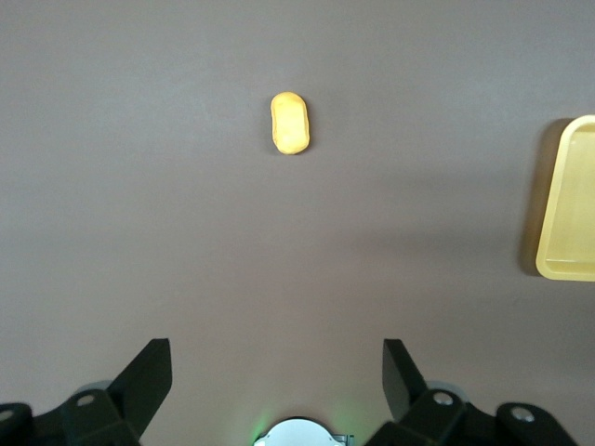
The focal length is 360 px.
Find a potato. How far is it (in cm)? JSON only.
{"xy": [289, 123], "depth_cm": 52.4}
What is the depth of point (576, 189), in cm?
57.5
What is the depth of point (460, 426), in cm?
9.6
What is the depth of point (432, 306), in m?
0.637
